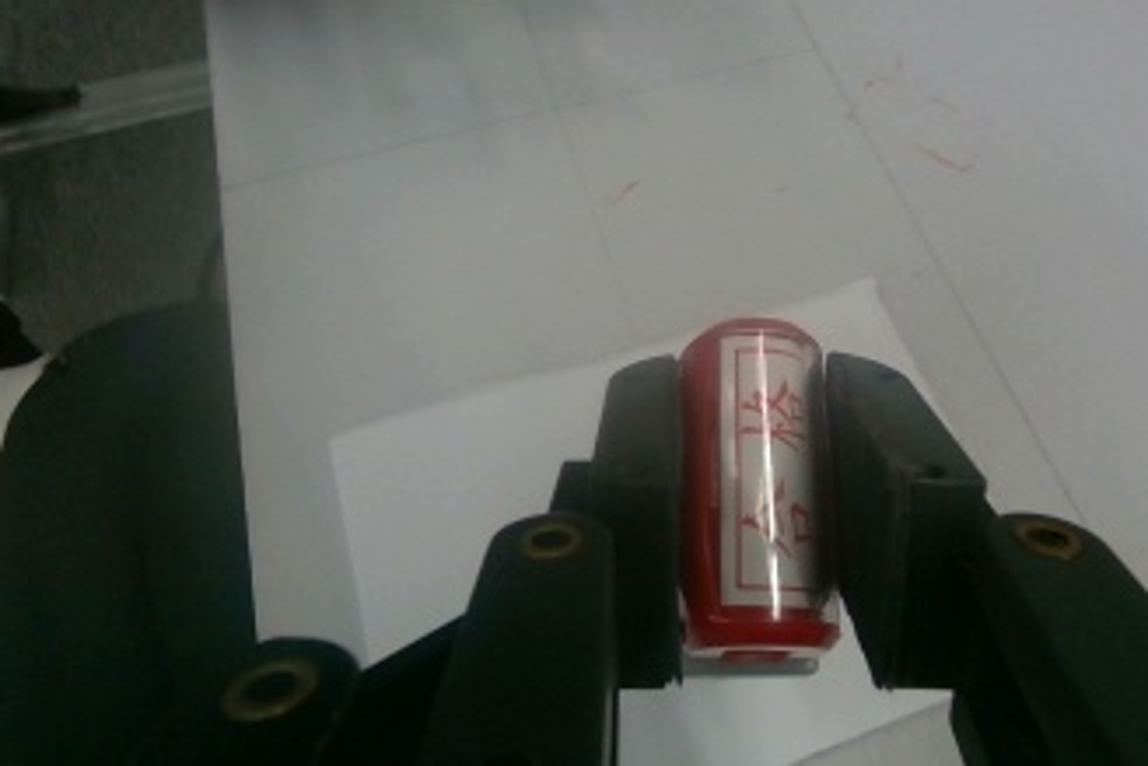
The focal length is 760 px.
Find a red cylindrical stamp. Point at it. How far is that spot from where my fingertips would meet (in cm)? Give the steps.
Where the fingertips would meet: pixel (744, 421), depth ≈ 11.2 cm
Red cylindrical stamp: pixel (754, 575), depth ≈ 8.2 cm
Ahead = object depth − fingertip depth = 8.2 − 11.2 = -3.0 cm
Right of the fingertips ≈ -0.1 cm
Down from the fingertips ≈ 1.5 cm
Straight-line distance = √(ahead² + right² + down²) = √((-3.0)² + (-0.1)² + 1.5²) = 3.4 cm
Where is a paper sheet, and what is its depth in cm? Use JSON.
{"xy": [446, 470], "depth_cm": 19.2}
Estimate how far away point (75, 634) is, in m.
0.232
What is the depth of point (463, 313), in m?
0.213
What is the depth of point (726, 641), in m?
0.082
